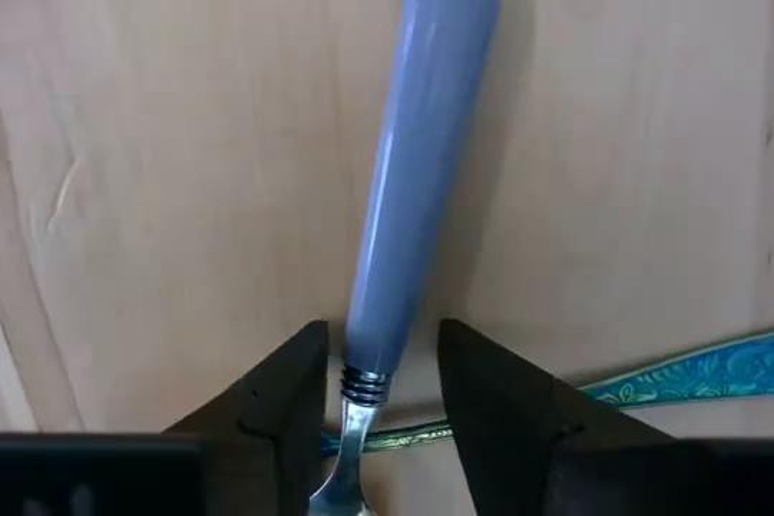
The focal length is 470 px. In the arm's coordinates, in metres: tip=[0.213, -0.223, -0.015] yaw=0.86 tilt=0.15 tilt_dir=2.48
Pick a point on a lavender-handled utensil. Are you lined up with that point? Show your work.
Lavender-handled utensil: at (409, 201)
Where the gripper would land: (390, 343)
Error right in the picture ~ 0.002 m
Error up in the picture ~ 0.035 m
Picture right, in the arm's axes = (cos(yaw), sin(yaw)) = (cos(0.86), sin(0.86)) = (0.652, 0.758)
Picture up, in the arm's axes = (-sin(yaw), cos(yaw)) = (-0.758, 0.652)
Move = error right * picture right + error up * picture up = 0.002 * (0.652, 0.758) + 0.035 * (-0.758, 0.652) = (-0.025, 0.024) m
Goal = tip + move = (0.213, -0.223) + (-0.025, 0.024) = (0.188, -0.199) m
Distance to move = sqrt((-0.025)**2 + 0.024**2) = 0.035 m
Lined up (within 0.02 m)? 0.035 >= 0.02, so no
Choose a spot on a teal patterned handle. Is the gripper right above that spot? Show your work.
Teal patterned handle: at (703, 364)
Where the gripper would land: (390, 343)
Error right in the picture ~ 0.068 m
Error up in the picture ~ -0.002 m
Picture right, in the arm's axes = (cos(yaw), sin(yaw)) = (cos(0.86), sin(0.86)) = (0.652, 0.758)
Picture up, in the arm's axes = (-sin(yaw), cos(yaw)) = (-0.758, 0.652)
Move = error right * picture right + error up * picture up = 0.068 * (0.652, 0.758) + (-0.002) * (-0.758, 0.652) = (0.046, 0.050) m
Goal = tip + move = (0.213, -0.223) + (0.046, 0.050) = (0.259, -0.173) m
Distance to move = sqrt(0.046**2 + 0.050**2) = 0.068 m
Lined up (within 0.02 m)? 0.068 >= 0.02, so no
